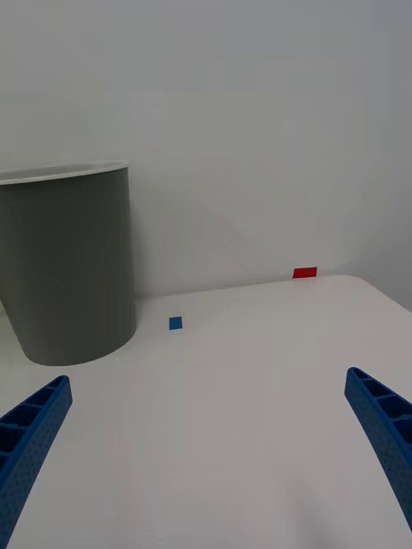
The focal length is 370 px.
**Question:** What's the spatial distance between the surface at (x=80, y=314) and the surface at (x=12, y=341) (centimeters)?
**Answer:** approx 16.3 cm

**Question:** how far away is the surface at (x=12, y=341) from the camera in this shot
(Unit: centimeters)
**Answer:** 52.9 cm, roughly.

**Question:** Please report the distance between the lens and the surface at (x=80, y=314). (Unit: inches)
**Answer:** 17.3 in or so.

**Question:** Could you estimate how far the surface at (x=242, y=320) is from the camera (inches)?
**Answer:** It's about 21.3 in away.

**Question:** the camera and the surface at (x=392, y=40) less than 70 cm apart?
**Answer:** Yes

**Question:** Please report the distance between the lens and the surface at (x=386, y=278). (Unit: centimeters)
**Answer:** The surface at (x=386, y=278) sits about 70.3 cm away.

